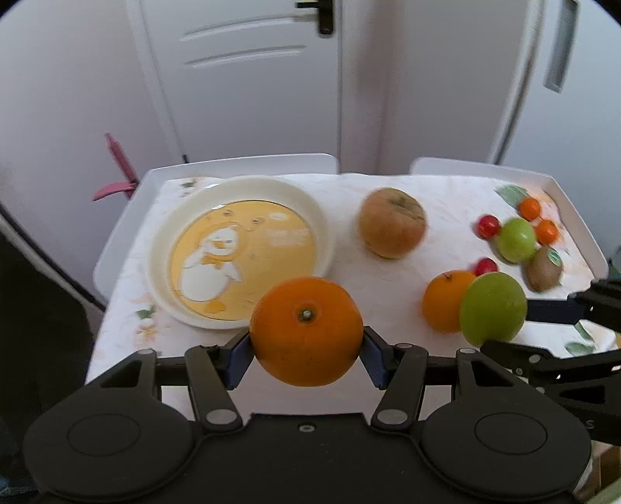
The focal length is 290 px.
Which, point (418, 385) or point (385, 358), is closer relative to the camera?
point (418, 385)

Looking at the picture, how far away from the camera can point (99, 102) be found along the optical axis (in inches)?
26.23

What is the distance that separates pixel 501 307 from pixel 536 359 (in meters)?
0.05

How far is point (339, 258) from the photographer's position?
303 millimetres

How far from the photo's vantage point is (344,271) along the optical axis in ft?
0.96

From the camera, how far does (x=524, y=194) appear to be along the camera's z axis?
35.1 centimetres

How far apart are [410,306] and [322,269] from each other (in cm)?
9.5

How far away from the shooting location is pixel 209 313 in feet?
0.86

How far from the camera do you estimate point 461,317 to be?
18.6 cm

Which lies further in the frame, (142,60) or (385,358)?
(142,60)

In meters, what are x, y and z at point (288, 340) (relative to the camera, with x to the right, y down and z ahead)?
(-0.008, 0.031, 0.123)

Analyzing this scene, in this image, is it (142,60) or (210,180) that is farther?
(142,60)

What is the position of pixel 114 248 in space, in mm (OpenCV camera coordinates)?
(-228, -23, 288)

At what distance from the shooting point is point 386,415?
6.0 cm

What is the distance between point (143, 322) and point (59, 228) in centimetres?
63.9

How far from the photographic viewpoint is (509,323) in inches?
6.21

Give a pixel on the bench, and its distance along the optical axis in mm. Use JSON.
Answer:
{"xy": [388, 279], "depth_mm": 286}

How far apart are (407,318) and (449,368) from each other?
17.5cm

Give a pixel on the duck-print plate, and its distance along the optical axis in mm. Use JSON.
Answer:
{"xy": [163, 240], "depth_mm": 300}
